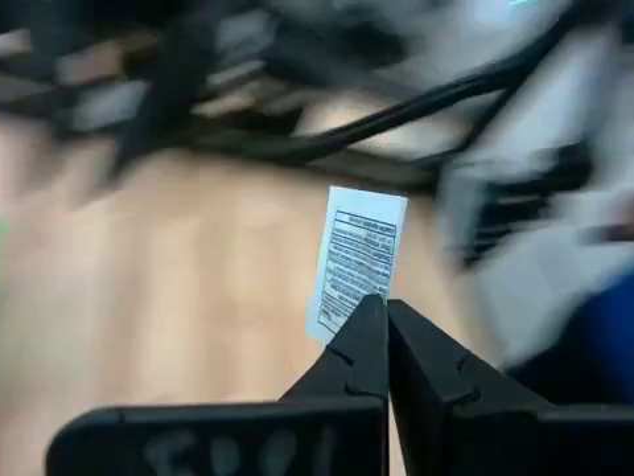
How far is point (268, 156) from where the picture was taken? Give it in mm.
549
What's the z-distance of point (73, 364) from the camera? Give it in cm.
34.0
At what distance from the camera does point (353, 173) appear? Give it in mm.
607
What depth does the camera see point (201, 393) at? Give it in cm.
36.2
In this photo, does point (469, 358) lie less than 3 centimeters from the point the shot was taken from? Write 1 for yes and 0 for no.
0
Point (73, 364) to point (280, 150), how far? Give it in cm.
32.7
